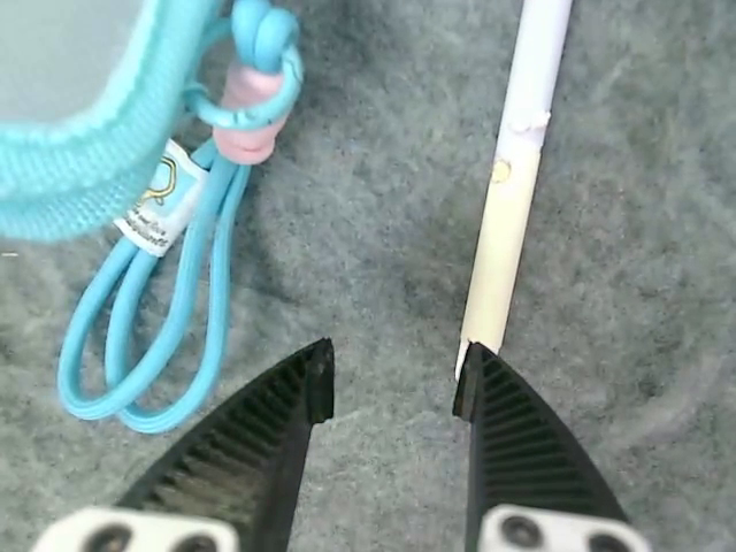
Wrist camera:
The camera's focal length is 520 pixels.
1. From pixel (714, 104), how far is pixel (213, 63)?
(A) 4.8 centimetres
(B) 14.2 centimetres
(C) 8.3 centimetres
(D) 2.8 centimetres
B
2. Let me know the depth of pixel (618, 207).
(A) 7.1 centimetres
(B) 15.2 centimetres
B
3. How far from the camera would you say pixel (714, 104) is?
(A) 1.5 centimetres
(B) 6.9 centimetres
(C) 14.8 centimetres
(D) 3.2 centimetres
C
